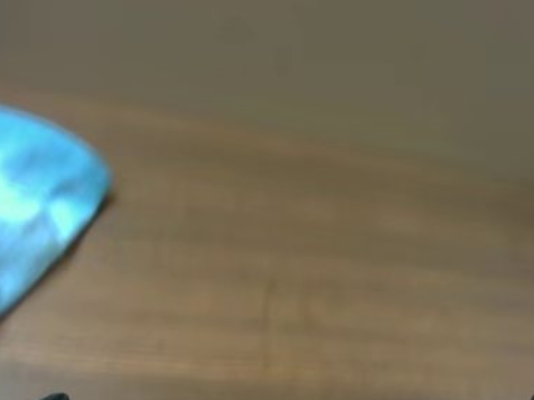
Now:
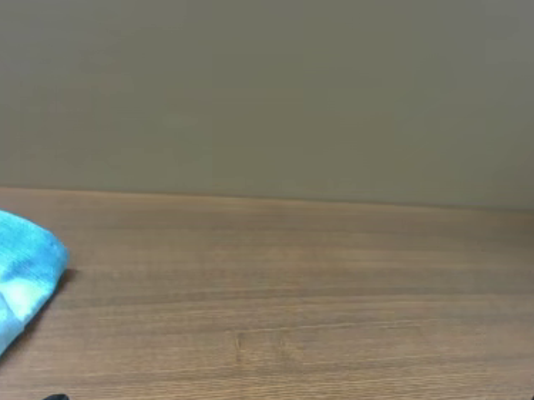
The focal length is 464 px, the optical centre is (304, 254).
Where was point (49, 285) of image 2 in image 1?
[89, 209]
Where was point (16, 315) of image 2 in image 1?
[57, 238]
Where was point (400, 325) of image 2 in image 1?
[426, 300]
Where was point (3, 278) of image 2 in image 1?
[49, 197]
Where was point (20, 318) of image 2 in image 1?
[60, 241]
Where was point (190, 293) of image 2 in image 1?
[225, 236]
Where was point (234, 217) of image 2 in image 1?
[276, 158]
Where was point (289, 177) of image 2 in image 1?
[338, 123]
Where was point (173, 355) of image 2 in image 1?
[202, 297]
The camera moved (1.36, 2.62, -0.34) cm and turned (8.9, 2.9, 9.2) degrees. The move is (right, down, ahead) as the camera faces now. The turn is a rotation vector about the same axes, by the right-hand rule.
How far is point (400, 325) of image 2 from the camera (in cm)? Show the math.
Match in image 1: (426, 300)
Lens distortion: small
With the camera's turn undone = (426, 300) rotated by (-8.9, -2.9, -9.2) degrees = (416, 354)
Parallax in y = 354 - 325 = 29 px
Pixels from centre = 354 - 254 = 100 px
Depth = (focal length × move down - pixels from centre × move ahead) / parallax = (464 × 2.62 - 100 × (-0.34)) / 29 = (1215.68 - (-34)) / 29 = 1249.68 / 29 = 43.1 cm
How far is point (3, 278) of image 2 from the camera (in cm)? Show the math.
Match in image 1: (49, 197)
Lens distortion: small
With the camera's turn undone = (49, 197) rotated by (-8.9, -2.9, -9.2) degrees = (17, 313)
Parallax in y = 313 - 278 = 35 px
Pixels from centre = 313 - 254 = 59 px
Depth = (focal length × move down - pixels from centre × move ahead) / parallax = (464 × 2.62 - 59 × (-0.34)) / 35 = (1215.68 - (-20.06)) / 35 = 1235.74 / 35 = 35.3 cm
